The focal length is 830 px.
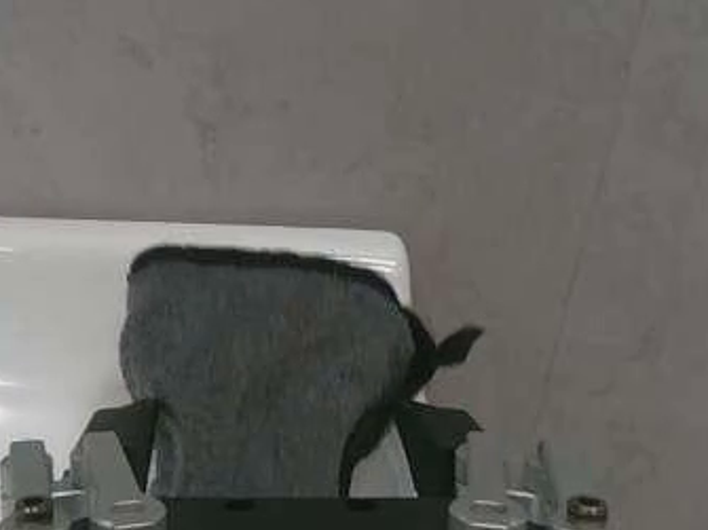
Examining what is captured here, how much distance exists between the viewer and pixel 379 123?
0.317 meters

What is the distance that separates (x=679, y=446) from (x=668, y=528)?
0.055 metres

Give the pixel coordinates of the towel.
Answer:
[267,366]

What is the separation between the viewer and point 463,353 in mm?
371

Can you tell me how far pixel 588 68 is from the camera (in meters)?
0.318

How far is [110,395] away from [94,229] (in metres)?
0.064

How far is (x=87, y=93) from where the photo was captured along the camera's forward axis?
293 millimetres

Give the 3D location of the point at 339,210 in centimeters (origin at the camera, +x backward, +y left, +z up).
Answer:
(-33.3, 0.7, 2.2)

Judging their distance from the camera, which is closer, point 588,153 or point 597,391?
point 588,153

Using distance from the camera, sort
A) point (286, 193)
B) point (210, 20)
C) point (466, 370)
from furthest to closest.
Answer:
point (466, 370) → point (286, 193) → point (210, 20)

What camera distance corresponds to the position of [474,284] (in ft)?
1.182

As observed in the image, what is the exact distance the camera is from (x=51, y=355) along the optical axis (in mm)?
297

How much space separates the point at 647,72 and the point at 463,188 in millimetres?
79

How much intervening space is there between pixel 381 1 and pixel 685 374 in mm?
227

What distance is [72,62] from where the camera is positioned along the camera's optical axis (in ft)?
0.938

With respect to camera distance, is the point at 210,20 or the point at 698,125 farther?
the point at 698,125

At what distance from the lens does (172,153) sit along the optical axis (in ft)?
1.015

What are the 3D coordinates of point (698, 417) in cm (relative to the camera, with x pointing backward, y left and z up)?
(-41.4, -15.9, -7.1)
